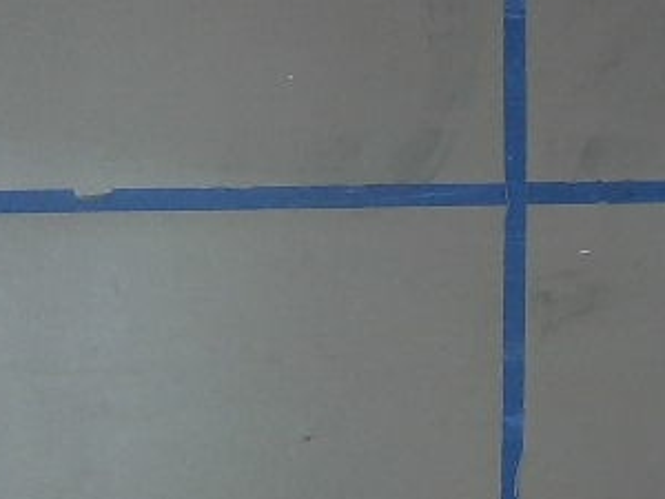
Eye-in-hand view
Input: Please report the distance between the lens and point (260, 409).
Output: Estimated at 47.0 cm.
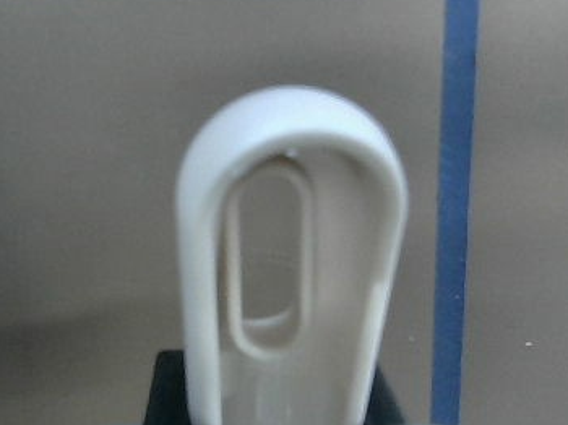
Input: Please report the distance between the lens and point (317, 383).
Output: Estimated at 14.6 cm.
